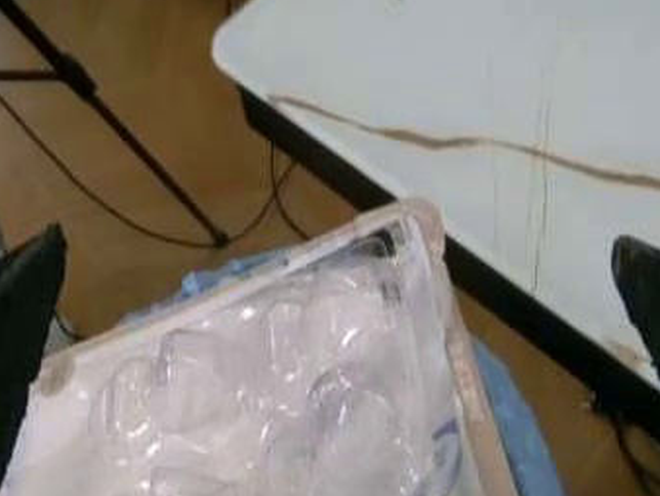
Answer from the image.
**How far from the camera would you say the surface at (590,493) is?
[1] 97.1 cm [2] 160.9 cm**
1

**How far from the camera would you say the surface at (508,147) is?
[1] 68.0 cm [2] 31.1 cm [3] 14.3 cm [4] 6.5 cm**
2

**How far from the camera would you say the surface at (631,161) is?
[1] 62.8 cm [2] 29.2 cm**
2

